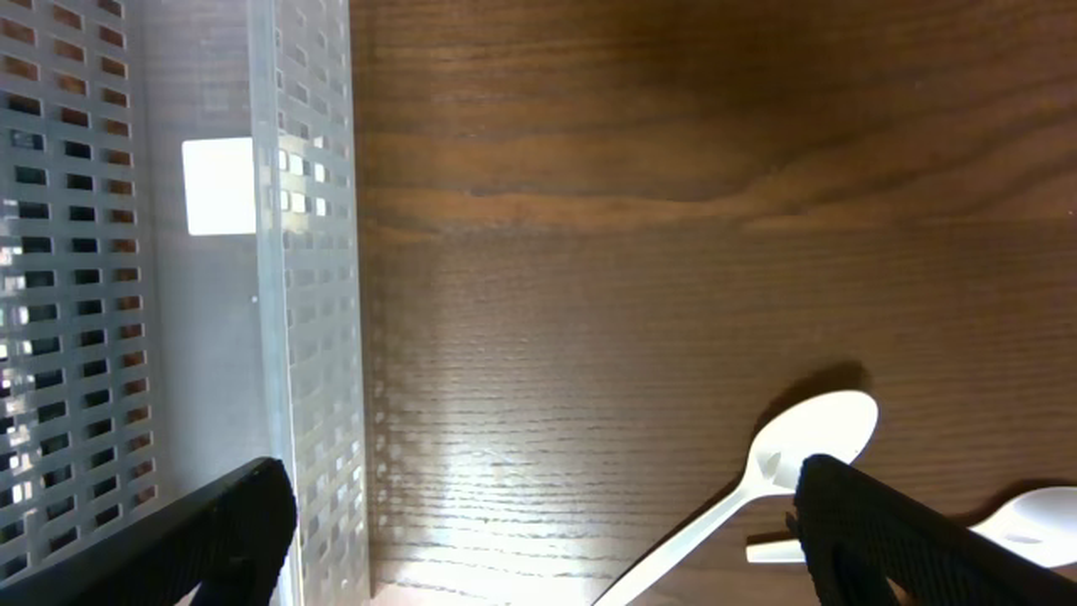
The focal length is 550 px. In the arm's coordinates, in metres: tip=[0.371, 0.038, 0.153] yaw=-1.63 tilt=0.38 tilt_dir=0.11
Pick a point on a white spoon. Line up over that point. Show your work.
White spoon: pixel (828, 426)
Where the gripper would land: (558, 356)
Offset right in the picture ≈ 0.121 m
Offset up in the picture ≈ -0.027 m
Picture right, in the arm's axes = (cos(yaw), sin(yaw)) = (cos(-1.63), sin(-1.63)) = (-0.059, -0.998)
Picture up, in the arm's axes = (-sin(yaw), cos(yaw)) = (0.998, -0.059)
Move = offset right · picture right + offset up · picture up = 0.121 · (-0.059, -0.998) + (-0.027) · (0.998, -0.059) = (-0.034, -0.119) m
Goal = tip + move = (0.371, 0.038) + (-0.034, -0.119) = (0.337, -0.081) m
Distance to move = √((-0.034)² + (-0.119)²) = 0.124 m
Already lined up (within 0.02 m)? 0.124 ≥ 0.02, so no
